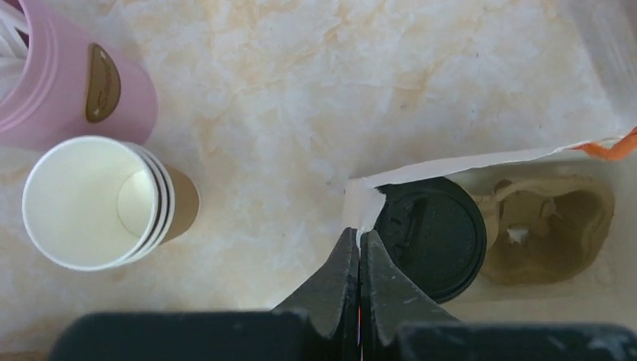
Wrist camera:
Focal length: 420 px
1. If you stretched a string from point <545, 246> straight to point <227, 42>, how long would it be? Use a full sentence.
The Euclidean distance from point <545, 246> to point <227, 42> measures 34.5 cm.
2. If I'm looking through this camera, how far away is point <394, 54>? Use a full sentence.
As far as I can tell, point <394, 54> is 39.3 cm from the camera.
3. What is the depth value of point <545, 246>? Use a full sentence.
Point <545, 246> appears at a camera distance of 33.7 cm.
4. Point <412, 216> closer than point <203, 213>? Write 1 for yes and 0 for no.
1
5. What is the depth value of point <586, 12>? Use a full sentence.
The z-distance from the camera to point <586, 12> is 37.9 cm.
